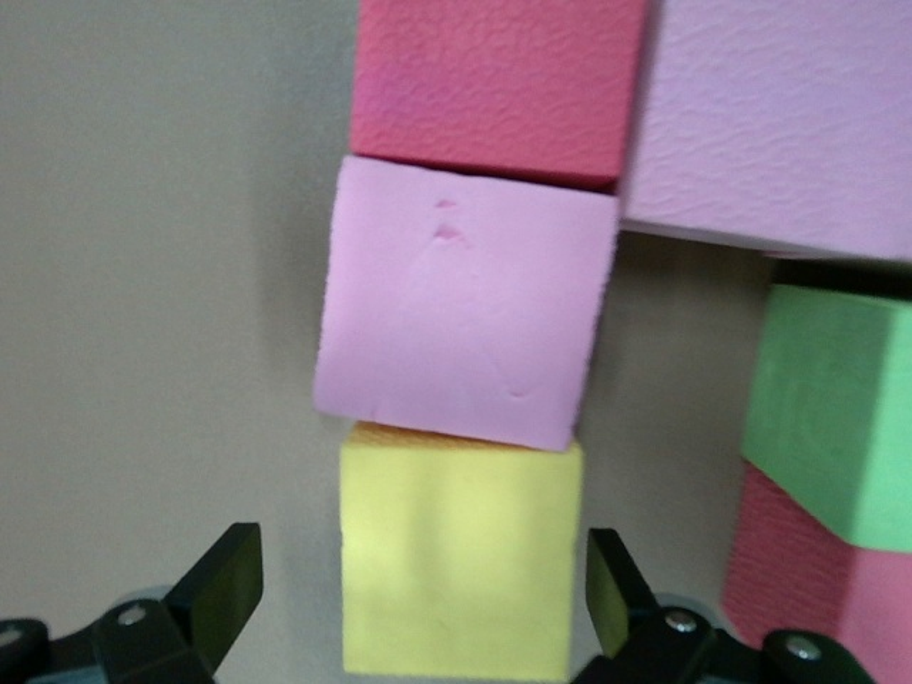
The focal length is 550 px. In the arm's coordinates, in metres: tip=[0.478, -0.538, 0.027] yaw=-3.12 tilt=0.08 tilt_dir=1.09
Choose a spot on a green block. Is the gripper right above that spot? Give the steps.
Green block: at (831, 398)
Where the gripper would land: (425, 557)
Offset right in the image ≈ 0.109 m
Offset up in the image ≈ 0.051 m
Image right, in the arm's axes = (cos(yaw), sin(yaw)) = (cos(-3.12), sin(-3.12)) = (-1.000, -0.022)
Image up, in the arm's axes = (-sin(yaw), cos(yaw)) = (0.022, -1.000)
Move = offset right * image right + offset up * image up = 0.109 * (-1.000, -0.022) + 0.051 * (0.022, -1.000) = (-0.108, -0.053) m
Goal = tip + move = (0.478, -0.538) + (-0.108, -0.053) = (0.370, -0.591) m
Distance to move = sqrt((-0.108)^2 + (-0.053)^2) = 0.120 m
Lined up (within 0.02 m)? 0.120 >= 0.02, so no
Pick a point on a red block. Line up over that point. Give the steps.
Red block: at (515, 89)
Where the gripper would land: (425, 557)
Offset right in the image ≈ 0.025 m
Offset up in the image ≈ 0.123 m
Image right, in the arm's axes = (cos(yaw), sin(yaw)) = (cos(-3.12), sin(-3.12)) = (-1.000, -0.022)
Image up, in the arm's axes = (-sin(yaw), cos(yaw)) = (0.022, -1.000)
Move = offset right * image right + offset up * image up = 0.025 * (-1.000, -0.022) + 0.123 * (0.022, -1.000) = (-0.022, -0.124) m
Goal = tip + move = (0.478, -0.538) + (-0.022, -0.124) = (0.456, -0.662) m
Distance to move = sqrt((-0.022)^2 + (-0.124)^2) = 0.126 m
Lined up before the move (within 0.02 m)? 0.126 >= 0.02, so no
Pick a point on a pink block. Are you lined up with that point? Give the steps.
Pink block: at (466, 281)
Where the gripper would land: (425, 557)
Offset right in the image ≈ 0.014 m
Offset up in the image ≈ 0.083 m
Image right, in the arm's axes = (cos(yaw), sin(yaw)) = (cos(-3.12), sin(-3.12)) = (-1.000, -0.022)
Image up, in the arm's axes = (-sin(yaw), cos(yaw)) = (0.022, -1.000)
Move = offset right * image right + offset up * image up = 0.014 * (-1.000, -0.022) + 0.083 * (0.022, -1.000) = (-0.012, -0.083) m
Goal = tip + move = (0.478, -0.538) + (-0.012, -0.083) = (0.466, -0.621) m
Distance to move = sqrt((-0.012)^2 + (-0.083)^2) = 0.084 m
Lined up (within 0.02 m)? 0.084 >= 0.02, so no
